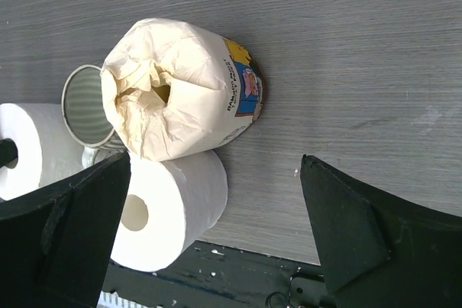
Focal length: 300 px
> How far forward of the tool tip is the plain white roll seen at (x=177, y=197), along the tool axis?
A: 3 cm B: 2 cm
A: 3 cm
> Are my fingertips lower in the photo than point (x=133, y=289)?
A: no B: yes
A: no
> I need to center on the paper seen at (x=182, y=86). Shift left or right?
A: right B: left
B: left
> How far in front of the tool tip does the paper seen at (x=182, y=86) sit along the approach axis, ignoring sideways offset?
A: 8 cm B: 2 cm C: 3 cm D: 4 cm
A: 8 cm
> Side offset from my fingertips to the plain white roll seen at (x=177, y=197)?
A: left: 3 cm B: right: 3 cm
A: left: 3 cm
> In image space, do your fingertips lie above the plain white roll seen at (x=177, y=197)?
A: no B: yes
B: yes
